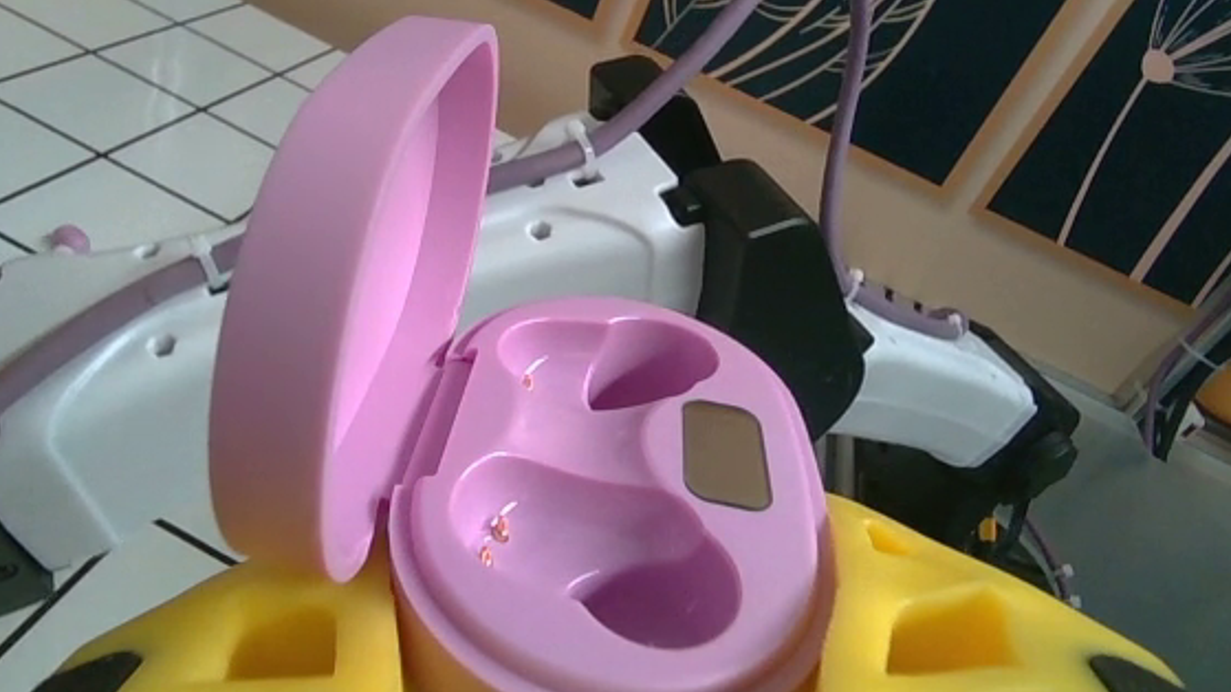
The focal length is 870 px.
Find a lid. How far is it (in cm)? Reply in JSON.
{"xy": [366, 217], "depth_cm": 6.4}
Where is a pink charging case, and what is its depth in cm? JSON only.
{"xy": [586, 474], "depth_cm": 8.0}
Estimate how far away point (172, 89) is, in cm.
65.9
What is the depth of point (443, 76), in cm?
7.6
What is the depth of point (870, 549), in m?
0.075
